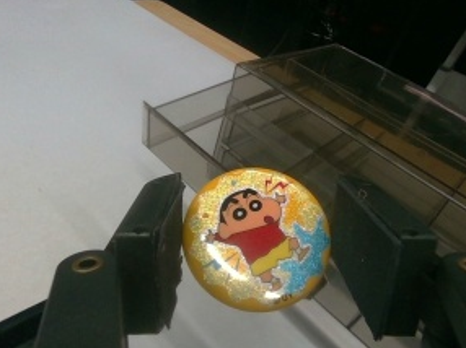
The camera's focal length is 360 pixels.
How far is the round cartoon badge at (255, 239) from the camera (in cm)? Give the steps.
Real size ≈ 3.6 cm
Edge pixels: (183, 239), (328, 239)
Apparent size = 328 - 183 = 145 px
Depth = focal length × real size / apparent size = 360 × 3.6 / 145 = 8.9 cm
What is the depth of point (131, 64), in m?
0.42
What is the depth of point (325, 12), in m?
1.79
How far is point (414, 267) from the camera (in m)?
0.07
